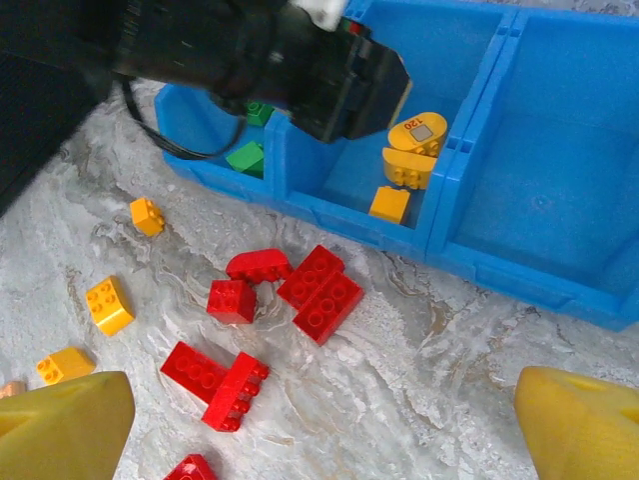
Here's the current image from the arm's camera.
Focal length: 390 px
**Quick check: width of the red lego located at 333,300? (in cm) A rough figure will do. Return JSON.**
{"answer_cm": 4}

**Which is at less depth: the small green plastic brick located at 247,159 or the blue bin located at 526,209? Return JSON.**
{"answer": "blue bin"}

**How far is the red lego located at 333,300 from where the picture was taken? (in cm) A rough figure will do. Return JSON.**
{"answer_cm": 36}

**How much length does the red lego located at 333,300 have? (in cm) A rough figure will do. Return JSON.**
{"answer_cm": 6}

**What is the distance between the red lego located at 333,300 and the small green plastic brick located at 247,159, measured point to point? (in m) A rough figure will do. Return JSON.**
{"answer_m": 0.19}

